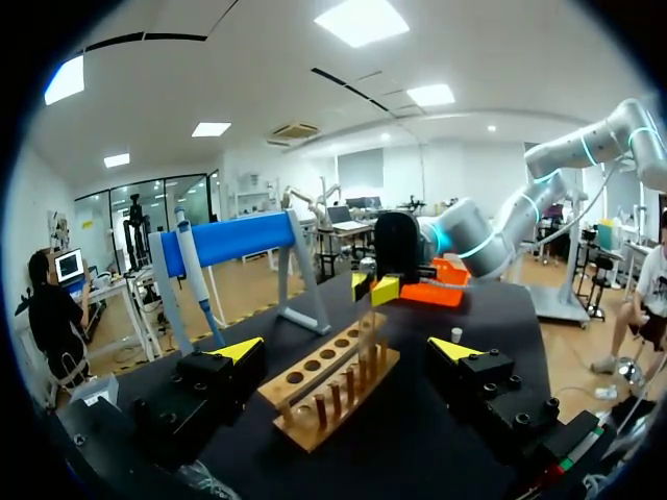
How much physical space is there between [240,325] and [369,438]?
422 mm

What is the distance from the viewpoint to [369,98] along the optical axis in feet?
8.520

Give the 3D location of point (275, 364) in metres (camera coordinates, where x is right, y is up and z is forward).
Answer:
(-0.131, -0.195, 0.374)

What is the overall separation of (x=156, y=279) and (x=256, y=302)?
2.354 meters

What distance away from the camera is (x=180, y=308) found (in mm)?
2213

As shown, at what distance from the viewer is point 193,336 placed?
5.458 feet

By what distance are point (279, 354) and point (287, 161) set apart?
5637 mm

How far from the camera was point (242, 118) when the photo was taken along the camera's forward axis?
8.942 ft

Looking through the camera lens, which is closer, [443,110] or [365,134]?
[443,110]

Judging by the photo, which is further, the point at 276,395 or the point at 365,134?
the point at 365,134

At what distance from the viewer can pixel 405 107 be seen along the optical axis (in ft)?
9.532

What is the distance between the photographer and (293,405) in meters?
0.276

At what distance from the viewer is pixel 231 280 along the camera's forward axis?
126.44 inches

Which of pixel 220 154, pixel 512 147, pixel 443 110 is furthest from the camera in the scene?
pixel 220 154

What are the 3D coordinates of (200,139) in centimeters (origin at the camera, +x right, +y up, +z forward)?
(-271.0, 229.7, 303.7)

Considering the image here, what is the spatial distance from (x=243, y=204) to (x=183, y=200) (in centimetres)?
188.1

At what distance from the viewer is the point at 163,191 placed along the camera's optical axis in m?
3.867

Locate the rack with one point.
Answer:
[331, 383]
